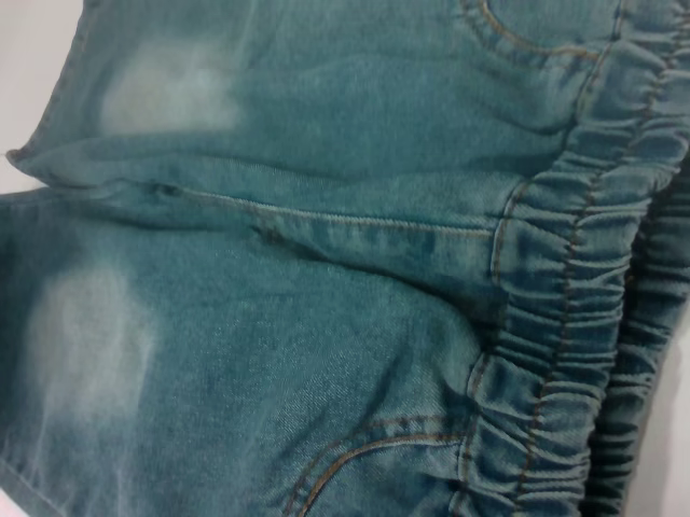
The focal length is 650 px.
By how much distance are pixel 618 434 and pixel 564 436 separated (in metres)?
0.017

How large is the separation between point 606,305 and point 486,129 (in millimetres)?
81

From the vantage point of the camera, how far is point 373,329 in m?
0.251

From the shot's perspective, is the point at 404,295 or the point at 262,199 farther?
the point at 262,199

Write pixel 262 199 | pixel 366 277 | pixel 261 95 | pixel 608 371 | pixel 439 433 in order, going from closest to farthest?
pixel 608 371, pixel 439 433, pixel 366 277, pixel 262 199, pixel 261 95

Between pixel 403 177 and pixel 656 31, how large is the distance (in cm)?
9.4

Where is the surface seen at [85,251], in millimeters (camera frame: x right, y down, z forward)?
(-171, -6, 424)

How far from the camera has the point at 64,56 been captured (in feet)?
1.815

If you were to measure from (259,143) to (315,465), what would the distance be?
0.547ft

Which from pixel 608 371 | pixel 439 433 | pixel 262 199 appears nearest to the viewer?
pixel 608 371

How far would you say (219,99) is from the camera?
0.385 m

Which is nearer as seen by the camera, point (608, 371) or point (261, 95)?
point (608, 371)

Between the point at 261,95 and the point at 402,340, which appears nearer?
the point at 402,340

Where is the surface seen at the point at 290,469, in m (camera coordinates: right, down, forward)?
(-0.025, 0.085, 0.267)

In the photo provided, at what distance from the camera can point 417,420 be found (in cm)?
23.2

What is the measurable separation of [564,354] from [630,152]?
0.219 feet

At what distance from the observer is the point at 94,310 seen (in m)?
0.402

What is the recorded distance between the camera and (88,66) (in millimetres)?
511

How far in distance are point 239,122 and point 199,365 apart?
13.6 centimetres

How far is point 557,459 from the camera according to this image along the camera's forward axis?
0.194 meters

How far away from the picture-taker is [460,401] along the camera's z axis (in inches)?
8.76

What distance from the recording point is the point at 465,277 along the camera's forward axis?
22.9 centimetres

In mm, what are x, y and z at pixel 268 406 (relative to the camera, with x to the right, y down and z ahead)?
(-36, 63, 284)
